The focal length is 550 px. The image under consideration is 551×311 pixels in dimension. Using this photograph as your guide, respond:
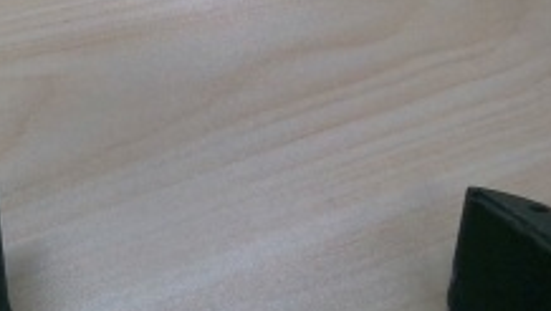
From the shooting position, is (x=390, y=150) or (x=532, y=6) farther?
(x=532, y=6)

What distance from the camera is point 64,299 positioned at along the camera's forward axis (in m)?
0.118

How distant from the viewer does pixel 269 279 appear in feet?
0.427

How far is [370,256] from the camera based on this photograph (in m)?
0.138

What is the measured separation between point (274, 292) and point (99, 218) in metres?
0.046

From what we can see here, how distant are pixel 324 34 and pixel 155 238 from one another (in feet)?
0.276

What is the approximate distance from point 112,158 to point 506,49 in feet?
0.403

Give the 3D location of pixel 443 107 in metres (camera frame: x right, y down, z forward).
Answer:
(0.046, -0.013, 0.166)

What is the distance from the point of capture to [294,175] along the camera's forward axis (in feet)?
0.478

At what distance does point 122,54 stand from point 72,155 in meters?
0.037

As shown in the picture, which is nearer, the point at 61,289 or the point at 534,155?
the point at 61,289

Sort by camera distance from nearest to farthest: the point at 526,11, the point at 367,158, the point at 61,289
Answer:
the point at 61,289 → the point at 367,158 → the point at 526,11

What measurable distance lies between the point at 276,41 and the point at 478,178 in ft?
0.222

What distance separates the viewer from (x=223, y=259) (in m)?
0.130

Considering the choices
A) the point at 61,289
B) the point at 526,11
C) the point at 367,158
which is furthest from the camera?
the point at 526,11

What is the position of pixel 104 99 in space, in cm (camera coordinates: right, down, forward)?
(-4.8, -1.6, 14.9)

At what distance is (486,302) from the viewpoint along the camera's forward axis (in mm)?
98

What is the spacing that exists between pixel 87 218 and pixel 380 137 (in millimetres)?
81

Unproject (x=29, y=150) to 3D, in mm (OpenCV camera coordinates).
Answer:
(-65, -2, 137)

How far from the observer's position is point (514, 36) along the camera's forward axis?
0.186m

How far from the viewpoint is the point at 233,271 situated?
0.424ft

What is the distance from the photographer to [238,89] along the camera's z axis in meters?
0.158
